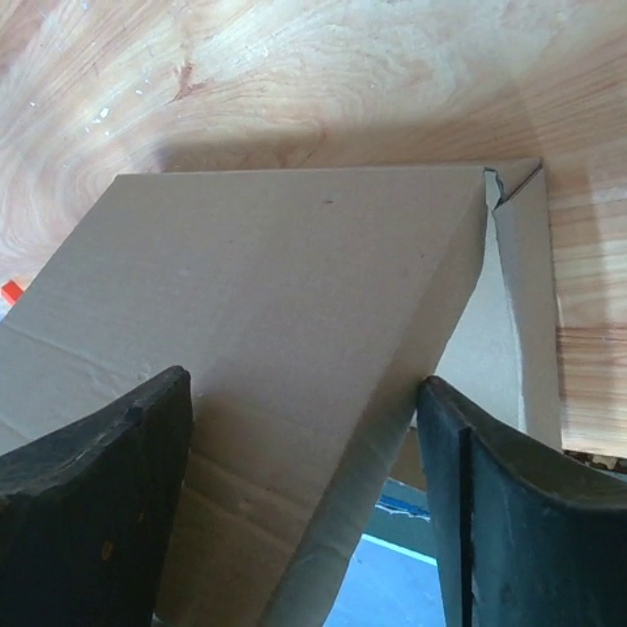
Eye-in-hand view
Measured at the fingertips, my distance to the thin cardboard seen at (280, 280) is 31 mm.
